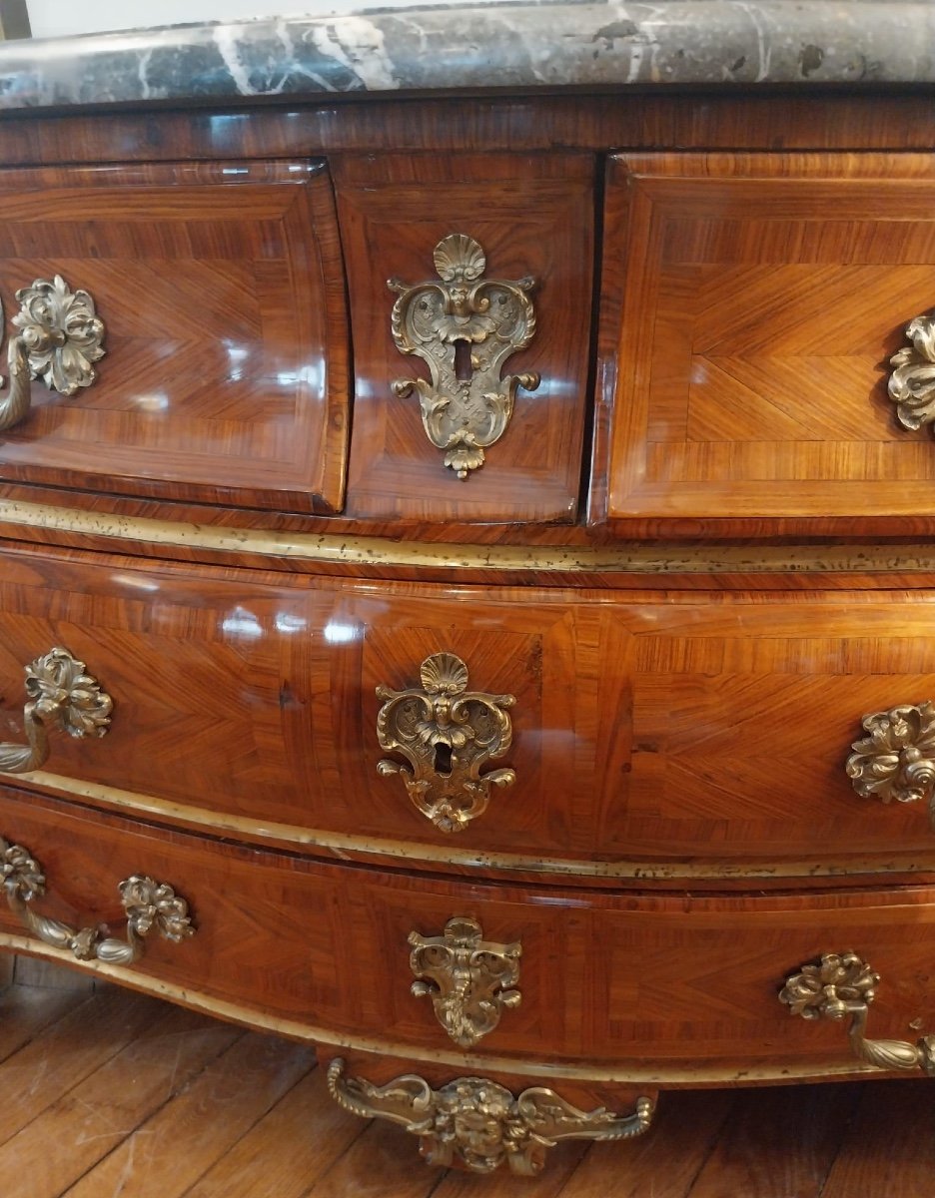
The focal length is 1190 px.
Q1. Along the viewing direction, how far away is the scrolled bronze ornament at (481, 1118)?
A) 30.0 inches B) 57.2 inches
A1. A

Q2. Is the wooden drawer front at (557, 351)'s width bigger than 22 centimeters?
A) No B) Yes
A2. A

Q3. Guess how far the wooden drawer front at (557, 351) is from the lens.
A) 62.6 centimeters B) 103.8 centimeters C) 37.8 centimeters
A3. A

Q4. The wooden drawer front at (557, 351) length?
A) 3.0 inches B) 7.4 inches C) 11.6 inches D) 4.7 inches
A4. B

